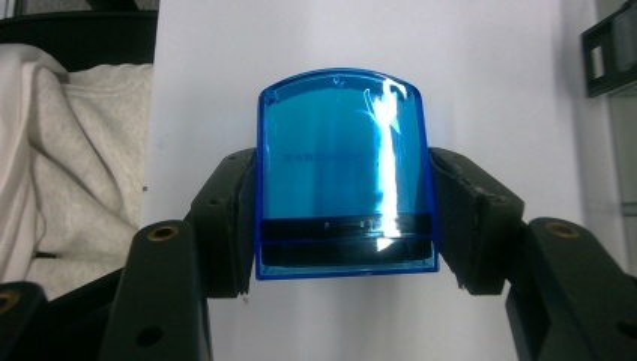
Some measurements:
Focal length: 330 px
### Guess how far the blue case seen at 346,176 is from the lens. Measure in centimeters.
About 8.9cm.

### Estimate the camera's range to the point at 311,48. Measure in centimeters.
About 14.3cm.

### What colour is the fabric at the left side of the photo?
The fabric is a pale, off-white or light grey colour.

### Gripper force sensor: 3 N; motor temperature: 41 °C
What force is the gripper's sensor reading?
3 N

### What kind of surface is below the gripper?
A plain white tabletop

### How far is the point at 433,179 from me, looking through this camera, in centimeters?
About 9.3cm.

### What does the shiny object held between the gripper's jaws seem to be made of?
Translucent plastic

